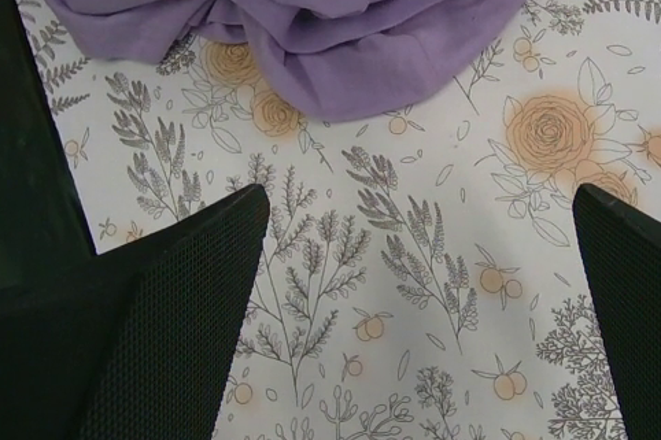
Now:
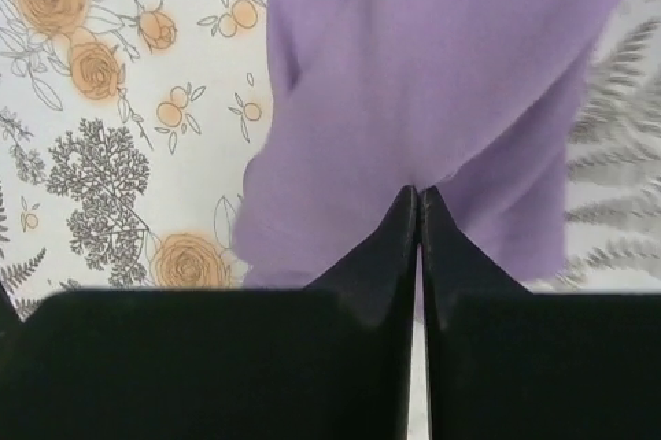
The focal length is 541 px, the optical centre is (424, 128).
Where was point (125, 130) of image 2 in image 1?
out of view
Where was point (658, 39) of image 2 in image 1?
out of view
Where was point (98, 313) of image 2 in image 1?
on the gripper
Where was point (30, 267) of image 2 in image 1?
[78, 66]
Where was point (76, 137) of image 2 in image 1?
out of view
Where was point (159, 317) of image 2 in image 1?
on the gripper
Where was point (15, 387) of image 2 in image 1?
on the gripper
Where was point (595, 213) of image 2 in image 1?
out of view
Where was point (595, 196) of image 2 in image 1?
out of view
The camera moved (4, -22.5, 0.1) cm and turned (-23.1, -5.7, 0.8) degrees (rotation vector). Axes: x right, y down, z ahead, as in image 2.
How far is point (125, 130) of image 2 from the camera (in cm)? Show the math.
In image 1: out of view, so can't triangulate
Estimated depth ≈ 25.5 cm
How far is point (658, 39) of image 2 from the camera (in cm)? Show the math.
In image 1: out of view, so can't triangulate
Estimated depth ≈ 20.6 cm
